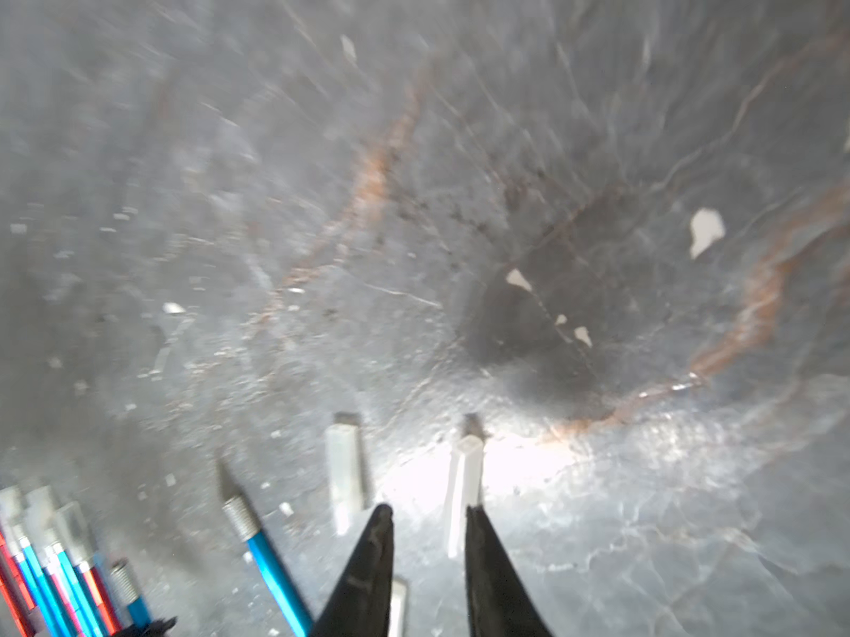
the loose cap seen at (x=463, y=479) L-R distance from jaws - 0.4 inches to the right.
